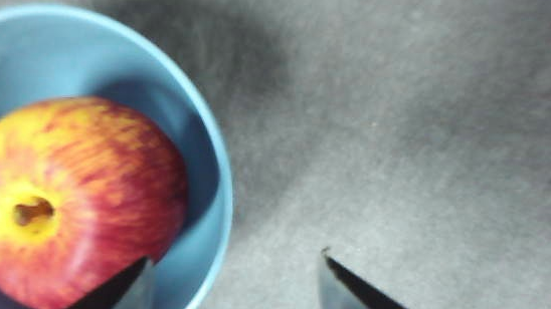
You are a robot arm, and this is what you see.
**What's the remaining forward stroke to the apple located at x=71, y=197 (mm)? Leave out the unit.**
11

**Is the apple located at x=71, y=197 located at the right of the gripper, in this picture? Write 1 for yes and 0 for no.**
0

